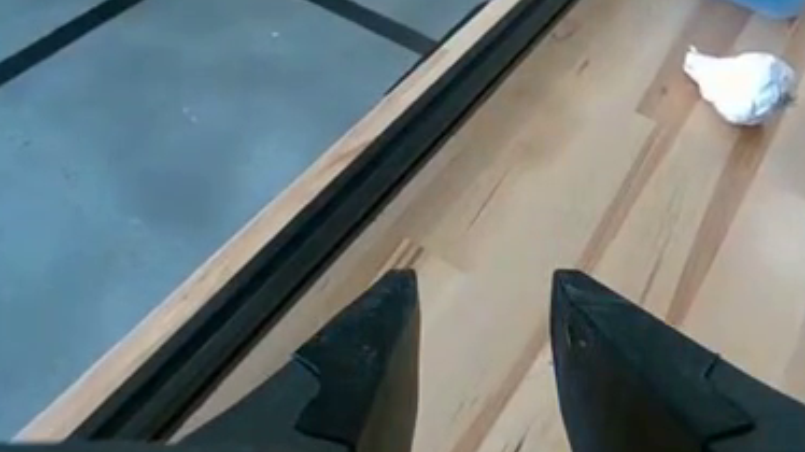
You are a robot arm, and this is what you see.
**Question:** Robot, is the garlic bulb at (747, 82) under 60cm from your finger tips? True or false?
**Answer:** True.

